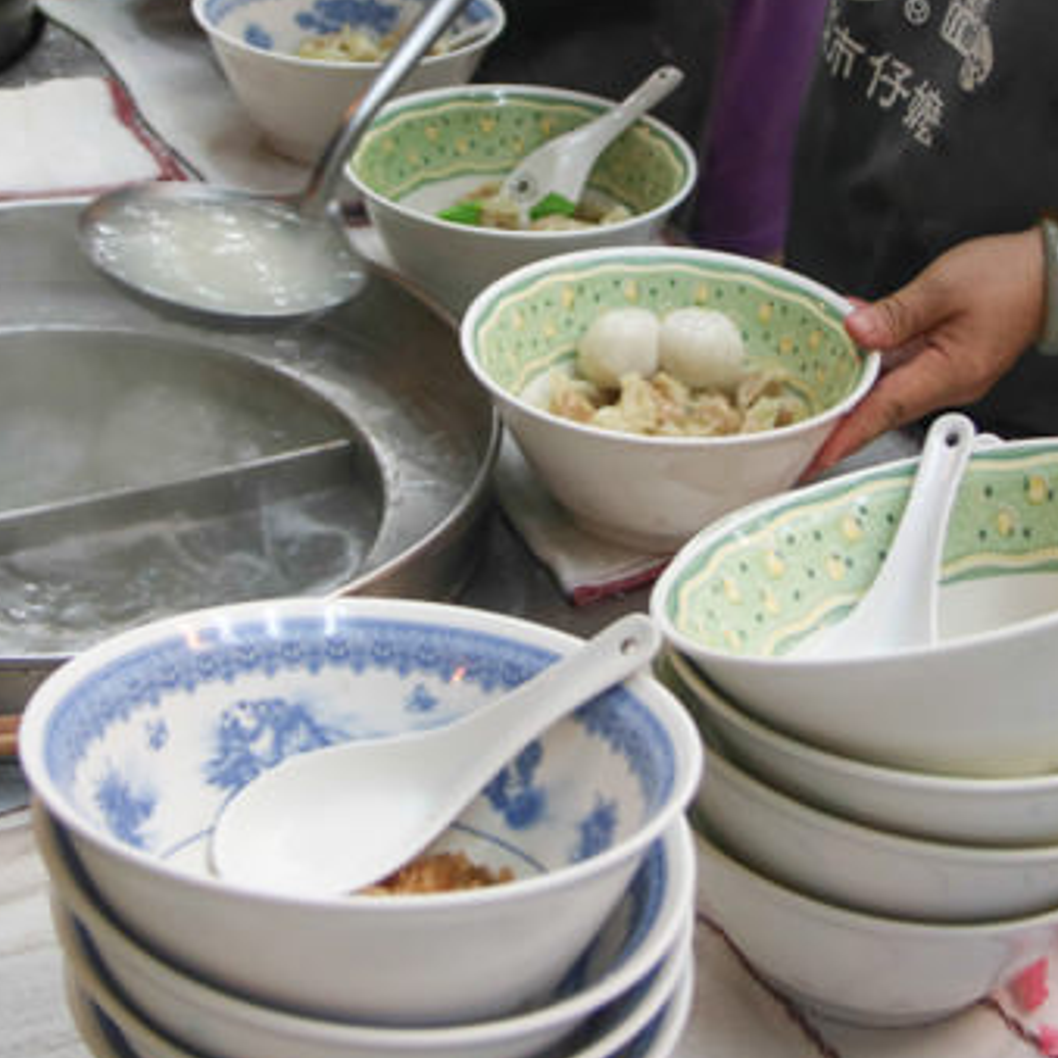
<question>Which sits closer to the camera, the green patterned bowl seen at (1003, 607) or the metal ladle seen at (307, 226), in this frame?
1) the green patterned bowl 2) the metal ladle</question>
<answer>1)</answer>
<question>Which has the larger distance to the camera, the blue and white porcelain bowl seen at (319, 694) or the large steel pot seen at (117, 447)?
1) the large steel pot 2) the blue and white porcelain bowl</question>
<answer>1)</answer>
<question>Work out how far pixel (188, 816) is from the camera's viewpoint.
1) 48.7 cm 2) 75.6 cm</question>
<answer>2)</answer>
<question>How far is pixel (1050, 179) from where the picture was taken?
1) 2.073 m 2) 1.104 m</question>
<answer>2)</answer>
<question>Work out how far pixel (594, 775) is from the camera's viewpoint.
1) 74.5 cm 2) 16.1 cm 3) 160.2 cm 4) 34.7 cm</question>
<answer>1)</answer>
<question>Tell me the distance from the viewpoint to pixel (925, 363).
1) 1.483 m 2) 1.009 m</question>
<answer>2)</answer>
